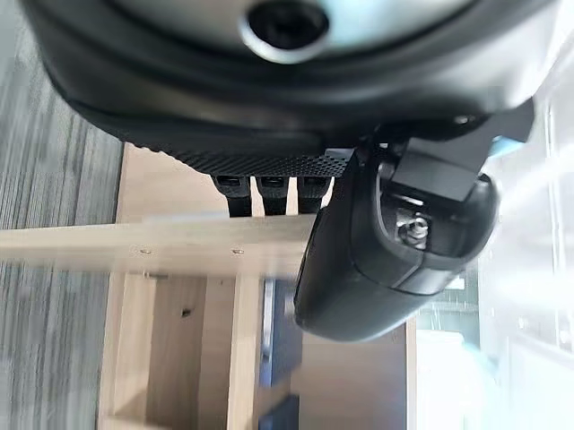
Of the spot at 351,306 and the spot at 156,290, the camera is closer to the spot at 351,306.
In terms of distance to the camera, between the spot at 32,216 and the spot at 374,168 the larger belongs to the spot at 32,216.
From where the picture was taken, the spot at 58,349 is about 62.4cm away.
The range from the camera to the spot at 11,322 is 54.7cm.
